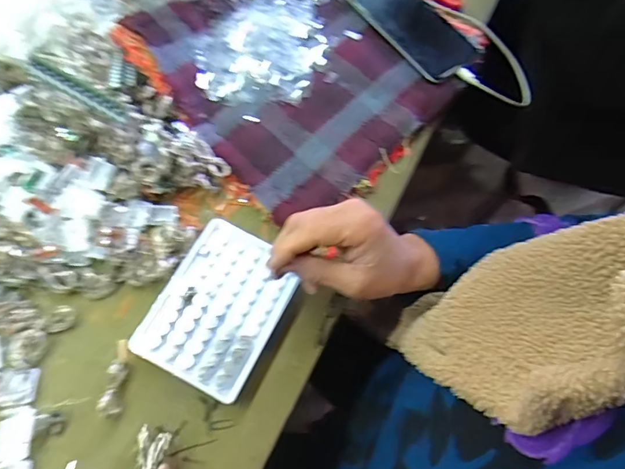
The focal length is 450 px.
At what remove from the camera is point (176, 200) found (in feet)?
1.431

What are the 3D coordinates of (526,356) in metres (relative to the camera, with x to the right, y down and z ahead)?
(0.131, 0.075, 0.283)

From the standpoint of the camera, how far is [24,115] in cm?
41.9

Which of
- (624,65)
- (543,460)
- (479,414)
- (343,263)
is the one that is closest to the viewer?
(543,460)

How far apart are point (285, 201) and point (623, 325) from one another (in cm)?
28.6

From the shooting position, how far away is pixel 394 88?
488mm

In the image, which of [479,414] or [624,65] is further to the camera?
[624,65]

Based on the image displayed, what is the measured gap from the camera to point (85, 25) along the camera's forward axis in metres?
0.471

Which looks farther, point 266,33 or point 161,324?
point 266,33

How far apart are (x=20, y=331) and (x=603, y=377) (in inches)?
15.80

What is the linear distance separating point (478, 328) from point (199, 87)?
0.352m

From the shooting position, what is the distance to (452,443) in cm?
29.9

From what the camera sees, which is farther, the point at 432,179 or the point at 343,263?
the point at 432,179

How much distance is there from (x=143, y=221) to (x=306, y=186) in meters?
0.155

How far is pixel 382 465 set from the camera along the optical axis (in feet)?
1.203

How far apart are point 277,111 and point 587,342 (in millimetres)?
338

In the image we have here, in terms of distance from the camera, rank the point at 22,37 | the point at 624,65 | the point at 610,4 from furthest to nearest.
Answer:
1. the point at 624,65
2. the point at 610,4
3. the point at 22,37

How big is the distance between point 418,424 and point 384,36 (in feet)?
1.342

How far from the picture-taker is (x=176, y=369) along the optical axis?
13.76 inches

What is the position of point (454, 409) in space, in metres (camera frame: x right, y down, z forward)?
(0.094, 0.116, 0.305)

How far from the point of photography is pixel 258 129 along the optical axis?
45.6 centimetres

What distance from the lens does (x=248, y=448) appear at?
1.154ft

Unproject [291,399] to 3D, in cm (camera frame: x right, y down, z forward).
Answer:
(-1.8, 13.5, 37.2)
